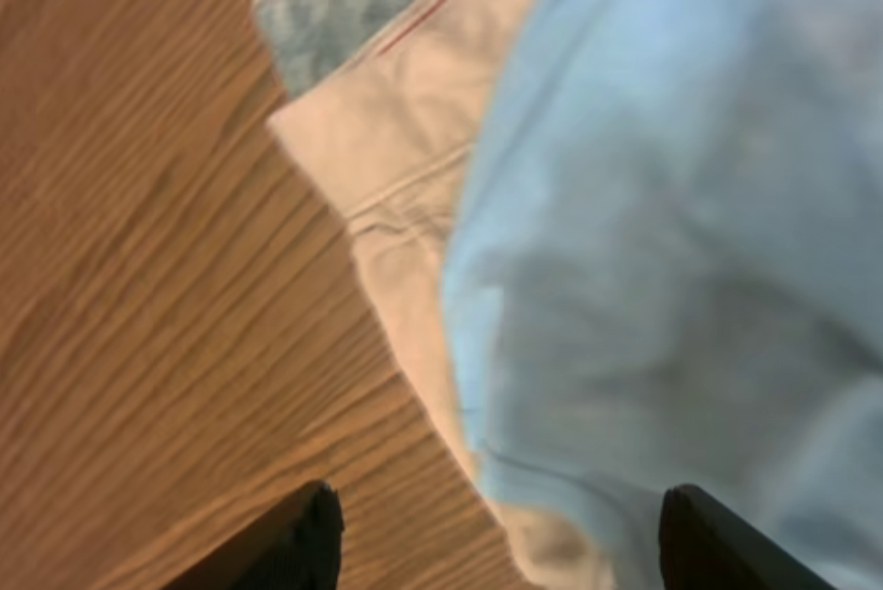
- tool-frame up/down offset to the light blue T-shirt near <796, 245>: Up by 16 mm.
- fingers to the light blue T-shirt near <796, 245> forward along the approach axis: 85 mm.
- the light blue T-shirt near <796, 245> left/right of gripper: Right.
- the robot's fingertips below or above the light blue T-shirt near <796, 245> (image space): Below.
